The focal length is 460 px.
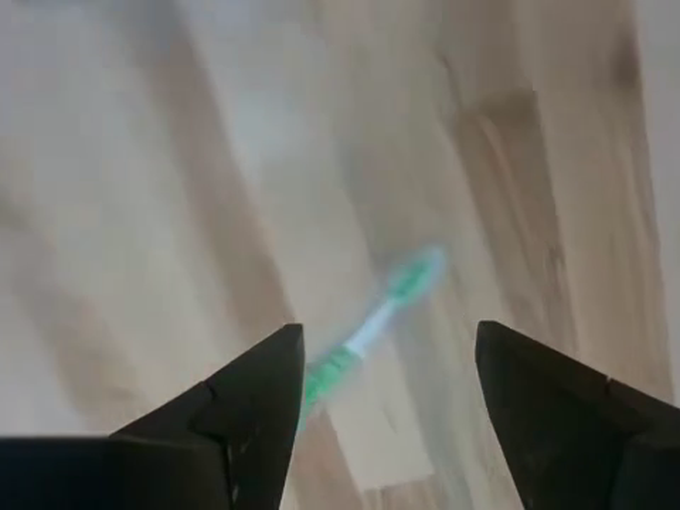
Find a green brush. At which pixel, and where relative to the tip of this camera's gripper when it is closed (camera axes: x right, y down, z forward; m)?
(373, 329), offset (0.003, 0.016, 0.115)

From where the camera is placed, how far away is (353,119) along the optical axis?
0.648 feet

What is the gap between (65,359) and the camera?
0.237 metres

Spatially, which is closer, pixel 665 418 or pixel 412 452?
pixel 665 418

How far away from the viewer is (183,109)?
7.88 inches

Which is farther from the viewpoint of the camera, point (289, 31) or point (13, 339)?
point (13, 339)

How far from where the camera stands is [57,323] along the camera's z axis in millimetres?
232

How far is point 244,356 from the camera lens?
0.085 meters

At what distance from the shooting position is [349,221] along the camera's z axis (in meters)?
0.210

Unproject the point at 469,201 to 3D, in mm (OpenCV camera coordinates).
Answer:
(58, -24, 205)

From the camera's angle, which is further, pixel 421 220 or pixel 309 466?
pixel 309 466

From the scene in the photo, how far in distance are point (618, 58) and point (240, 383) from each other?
20.0 cm

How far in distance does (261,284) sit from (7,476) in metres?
0.186

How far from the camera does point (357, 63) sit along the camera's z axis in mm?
191

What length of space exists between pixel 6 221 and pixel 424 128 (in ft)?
0.649

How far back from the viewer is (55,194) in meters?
0.214

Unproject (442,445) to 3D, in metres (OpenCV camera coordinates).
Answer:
(0.055, 0.102, 0.242)

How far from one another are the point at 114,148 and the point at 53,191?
37 mm
